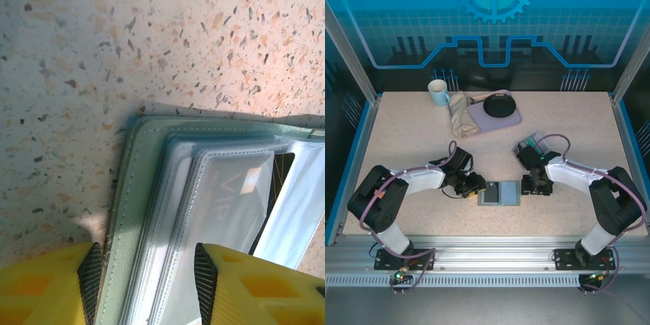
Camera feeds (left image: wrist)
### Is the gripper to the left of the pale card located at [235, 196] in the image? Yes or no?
Yes

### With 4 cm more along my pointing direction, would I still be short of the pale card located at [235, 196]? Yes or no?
No

